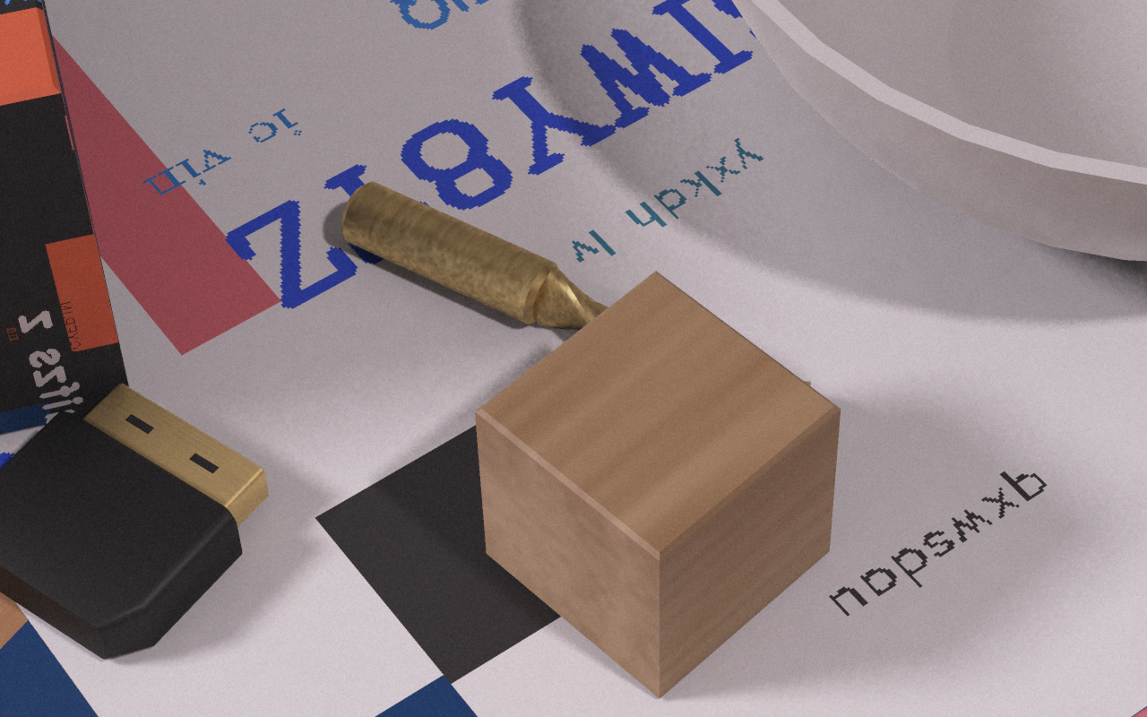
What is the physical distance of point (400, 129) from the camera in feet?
1.564

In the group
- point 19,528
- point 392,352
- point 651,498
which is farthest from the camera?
point 392,352

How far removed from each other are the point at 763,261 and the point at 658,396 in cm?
6.6

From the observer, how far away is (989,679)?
16.09 inches

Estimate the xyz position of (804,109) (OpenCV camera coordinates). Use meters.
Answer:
(0.038, -0.041, 0.477)

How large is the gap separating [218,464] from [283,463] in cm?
1.4

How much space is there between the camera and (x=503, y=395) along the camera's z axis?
0.397 m

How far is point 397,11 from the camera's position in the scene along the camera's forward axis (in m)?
0.494

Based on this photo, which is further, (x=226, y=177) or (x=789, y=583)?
(x=226, y=177)

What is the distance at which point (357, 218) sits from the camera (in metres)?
0.453

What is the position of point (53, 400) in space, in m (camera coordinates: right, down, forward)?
(-0.077, 0.006, 0.436)

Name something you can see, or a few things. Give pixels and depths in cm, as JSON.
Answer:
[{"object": "block", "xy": [658, 480], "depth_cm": 38.8}]

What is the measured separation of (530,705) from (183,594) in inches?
2.04

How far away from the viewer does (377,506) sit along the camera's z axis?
43.0cm

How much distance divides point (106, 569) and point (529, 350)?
76 millimetres

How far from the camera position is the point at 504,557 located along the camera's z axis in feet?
1.374

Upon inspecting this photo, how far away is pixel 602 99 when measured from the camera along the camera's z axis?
1.574 ft
